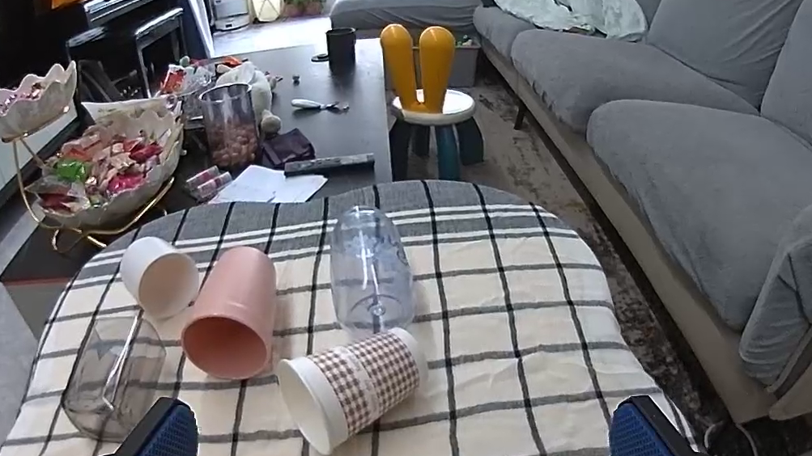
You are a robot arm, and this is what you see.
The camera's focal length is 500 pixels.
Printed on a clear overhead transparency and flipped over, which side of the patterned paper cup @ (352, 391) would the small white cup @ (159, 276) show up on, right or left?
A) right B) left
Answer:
A)
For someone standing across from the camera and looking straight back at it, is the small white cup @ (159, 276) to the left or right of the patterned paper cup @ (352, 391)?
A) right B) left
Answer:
A)
